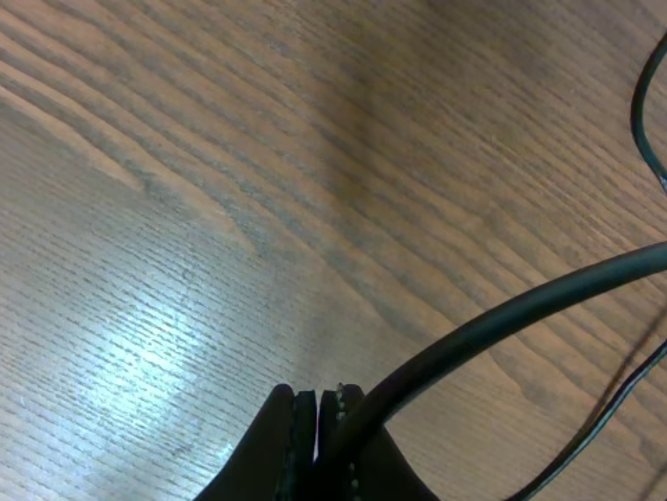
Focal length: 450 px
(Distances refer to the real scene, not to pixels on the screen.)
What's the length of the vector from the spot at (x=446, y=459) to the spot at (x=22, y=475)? about 22.0 cm
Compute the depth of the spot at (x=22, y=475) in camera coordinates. about 22.0 cm
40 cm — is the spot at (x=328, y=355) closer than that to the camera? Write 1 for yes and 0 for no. 1
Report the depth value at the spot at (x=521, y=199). about 22.9 cm
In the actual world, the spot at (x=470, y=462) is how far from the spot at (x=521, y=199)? about 14.4 cm
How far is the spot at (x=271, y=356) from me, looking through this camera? about 22.6 cm
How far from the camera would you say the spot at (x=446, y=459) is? about 24.6 cm
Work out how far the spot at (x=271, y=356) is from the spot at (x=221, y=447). about 5.5 cm
